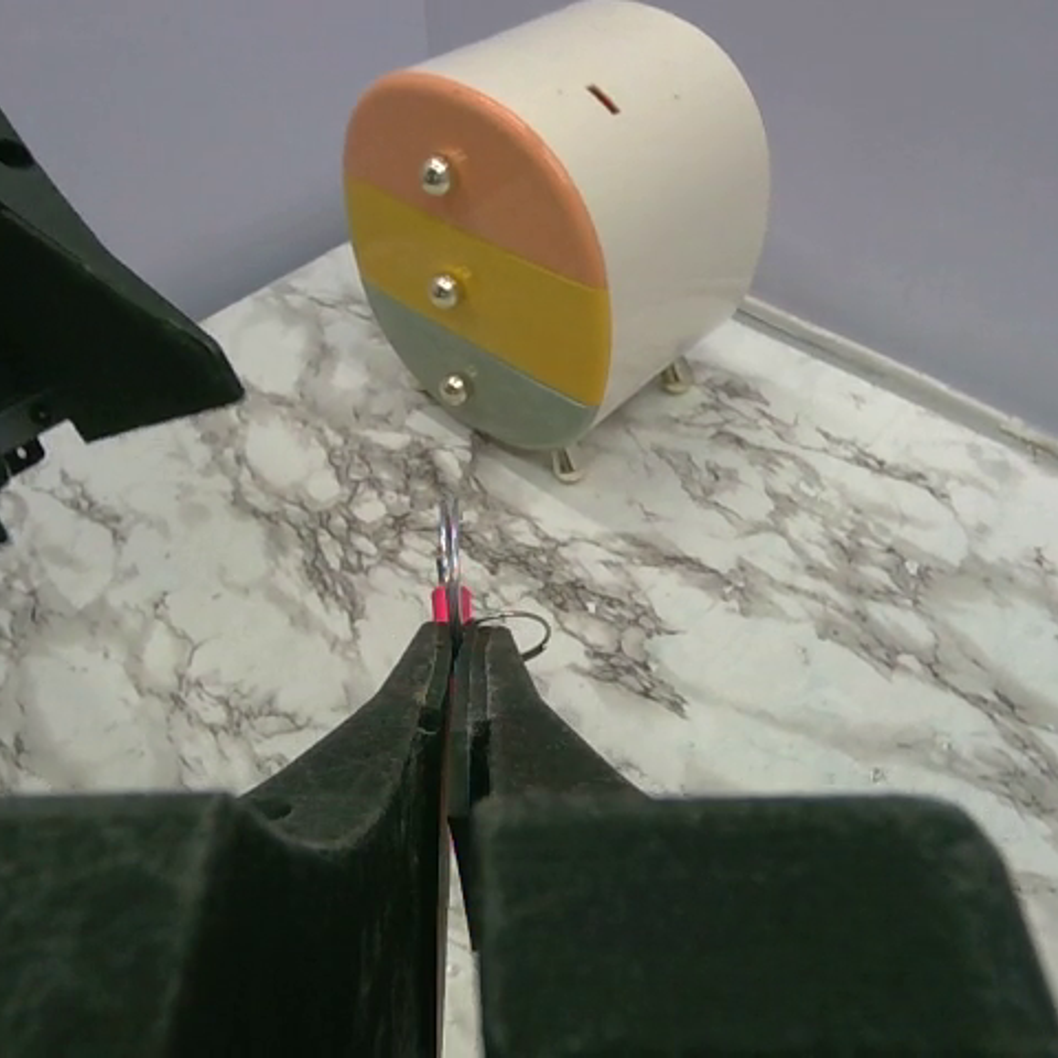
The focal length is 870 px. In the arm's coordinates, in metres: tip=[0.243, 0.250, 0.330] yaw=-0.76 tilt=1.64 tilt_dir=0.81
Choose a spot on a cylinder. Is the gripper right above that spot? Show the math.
Cylinder: pixel (558, 177)
Going straight down, the gripper lands: below the picture
Gap right in the picture ≈ 0.037 m
Gap up in the picture ≈ 0.340 m
Picture right, in the arm's axes = (cos(yaw), sin(yaw)) = (cos(-0.76), sin(-0.76)) = (0.725, -0.689)
Picture up, in the arm's axes = (-sin(yaw), cos(yaw)) = (0.689, 0.725)
Move = gap right × picture right + gap up × picture up = 0.037 × (0.725, -0.689) + 0.340 × (0.689, 0.725) = (0.261, 0.221) m
New position = tip + move = (0.243, 0.250) + (0.261, 0.221) = (0.504, 0.471) m
Length of the move = √(0.261² + 0.221²) = 0.342 m
Lined up (within 0.02 m)? 0.342 ≥ 0.02, so no
